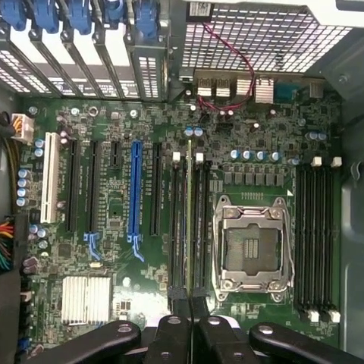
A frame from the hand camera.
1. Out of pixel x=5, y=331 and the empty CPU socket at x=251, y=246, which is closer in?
Pixel x=5, y=331 sits closer.
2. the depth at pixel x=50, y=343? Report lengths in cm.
It's 28.2 cm away.
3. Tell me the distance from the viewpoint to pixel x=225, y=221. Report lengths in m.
0.294 m or so.
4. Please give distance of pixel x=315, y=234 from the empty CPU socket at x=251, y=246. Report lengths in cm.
approx 6.6 cm
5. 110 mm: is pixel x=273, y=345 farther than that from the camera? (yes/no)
no
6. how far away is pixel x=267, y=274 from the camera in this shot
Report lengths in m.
That's 0.294 m.
